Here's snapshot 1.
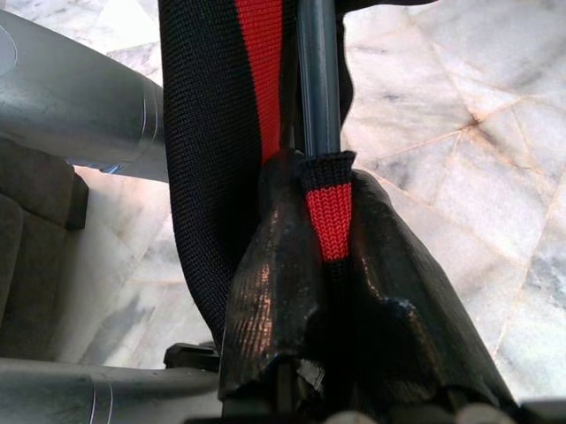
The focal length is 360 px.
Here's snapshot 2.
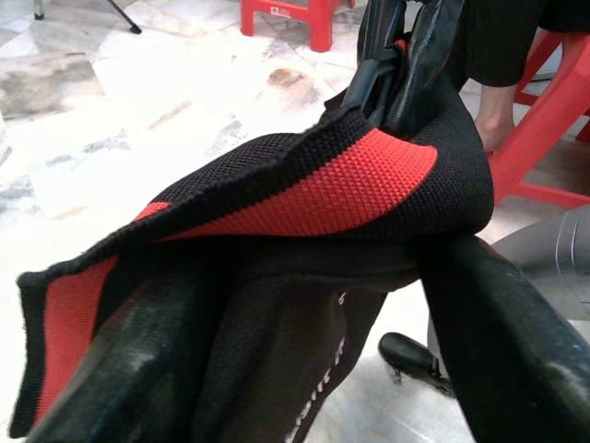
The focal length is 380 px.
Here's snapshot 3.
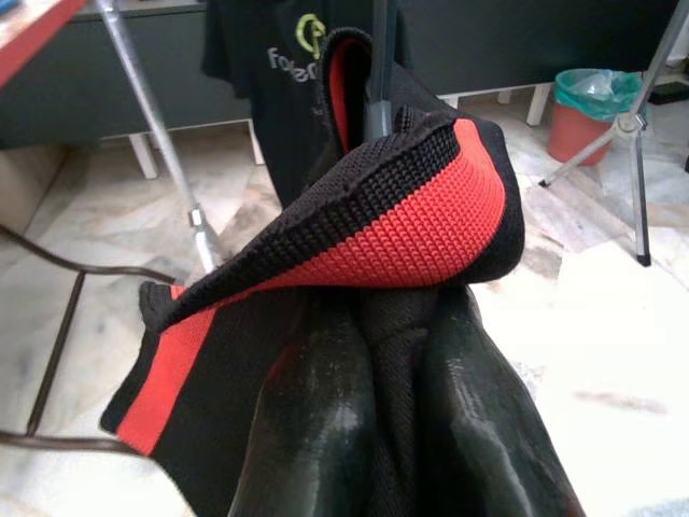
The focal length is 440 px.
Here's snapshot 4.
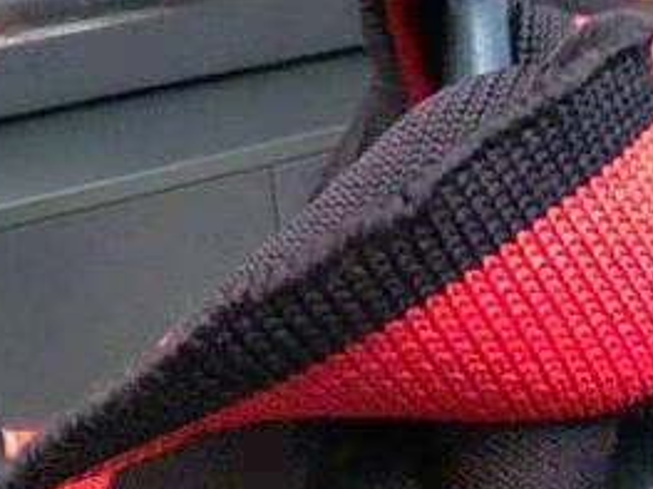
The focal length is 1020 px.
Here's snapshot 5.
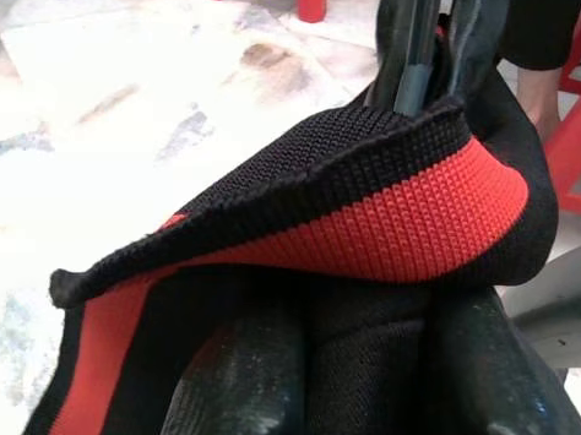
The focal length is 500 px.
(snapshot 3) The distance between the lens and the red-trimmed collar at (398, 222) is 61 mm.
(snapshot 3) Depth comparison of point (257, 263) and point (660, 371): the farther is point (660, 371).
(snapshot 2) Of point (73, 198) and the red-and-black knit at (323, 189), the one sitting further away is point (73, 198).
